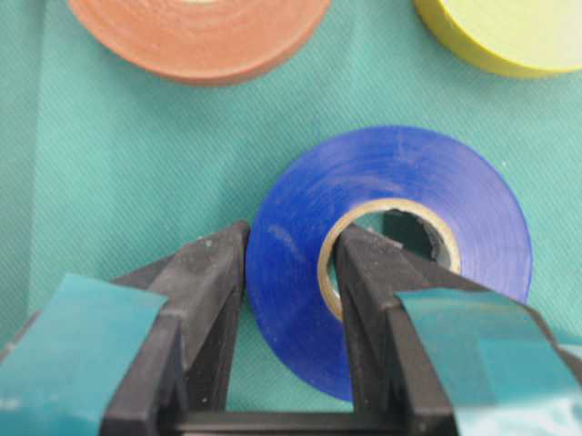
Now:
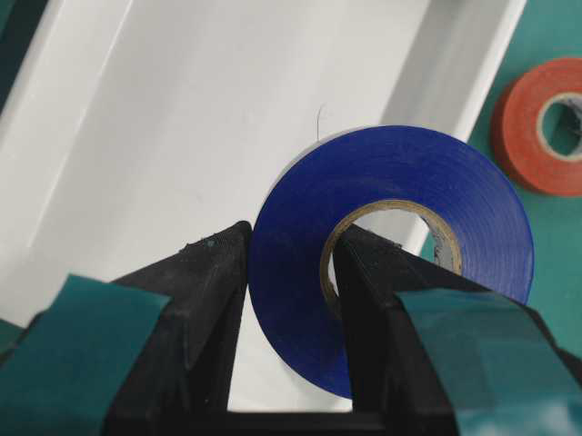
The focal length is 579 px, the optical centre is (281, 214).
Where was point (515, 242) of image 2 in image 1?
moved
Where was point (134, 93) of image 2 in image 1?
out of view
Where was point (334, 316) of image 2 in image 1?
moved
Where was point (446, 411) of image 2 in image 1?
on the gripper
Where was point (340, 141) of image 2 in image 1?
moved
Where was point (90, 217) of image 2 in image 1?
out of view
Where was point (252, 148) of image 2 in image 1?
out of view
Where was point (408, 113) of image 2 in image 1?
out of view
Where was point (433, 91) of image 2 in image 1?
out of view
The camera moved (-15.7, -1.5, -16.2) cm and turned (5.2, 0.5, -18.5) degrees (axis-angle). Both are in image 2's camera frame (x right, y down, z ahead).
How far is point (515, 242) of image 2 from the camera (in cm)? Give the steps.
Match in image 1: it moved, so can't triangulate
Estimated depth ~ 13.4 cm
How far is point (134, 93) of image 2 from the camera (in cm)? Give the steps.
Match in image 1: out of view, so can't triangulate
Estimated depth ~ 32.8 cm
